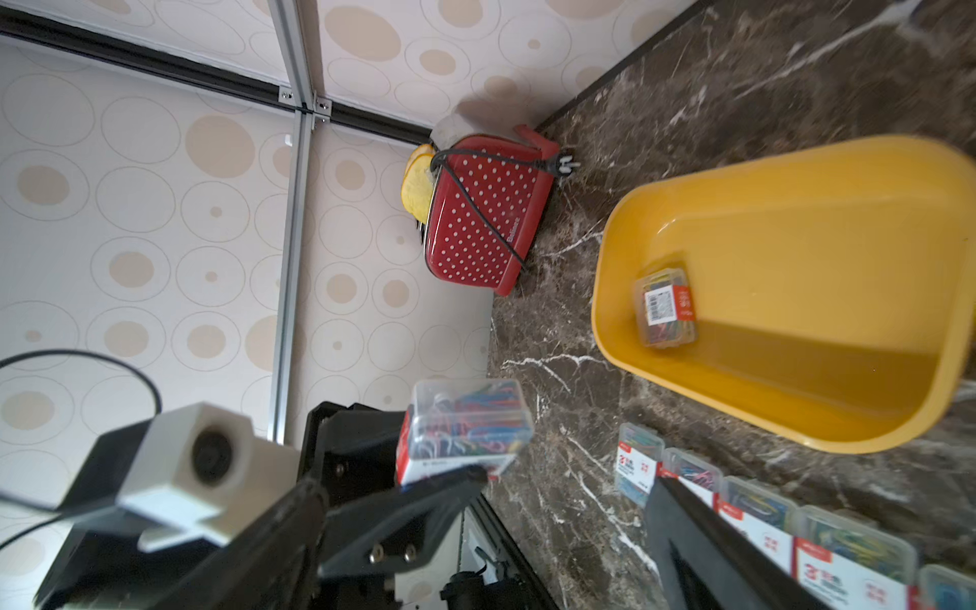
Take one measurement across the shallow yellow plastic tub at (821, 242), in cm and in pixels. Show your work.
Physical size ≈ 16.6 cm
Opposite edges: (783, 155), (783, 436)
Size in pixels = 436 - 155 = 281 px
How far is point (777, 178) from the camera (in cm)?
24.3
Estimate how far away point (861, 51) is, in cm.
23.8
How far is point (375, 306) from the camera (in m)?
0.750
